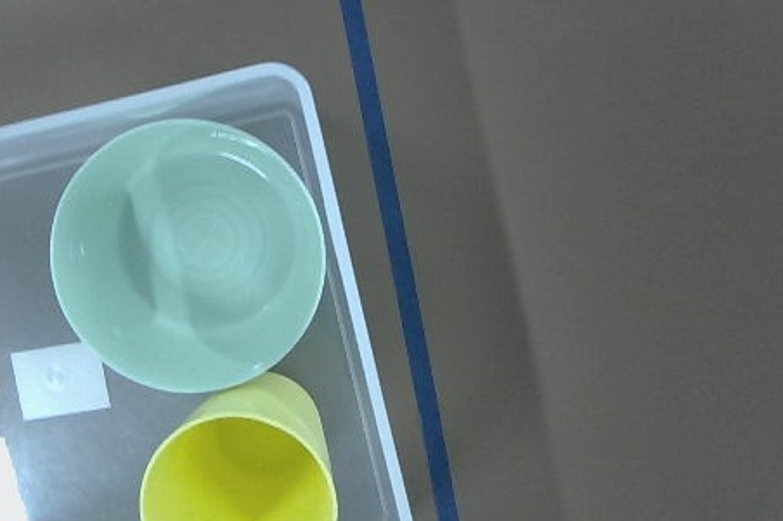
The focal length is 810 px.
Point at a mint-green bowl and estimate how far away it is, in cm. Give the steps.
Position in the image: (189, 258)
Opposite edges: (51, 256), (324, 256)
Apparent span = 324 - 51 = 273 px
True span ≈ 12.0 cm
Depth = focal length * true span / apparent span = 810 * 12.0 / 273 = 35.6 cm
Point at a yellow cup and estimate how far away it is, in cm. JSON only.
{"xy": [236, 487], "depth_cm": 37.5}
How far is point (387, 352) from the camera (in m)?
0.387
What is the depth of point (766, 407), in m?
0.376
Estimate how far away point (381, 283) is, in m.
0.385
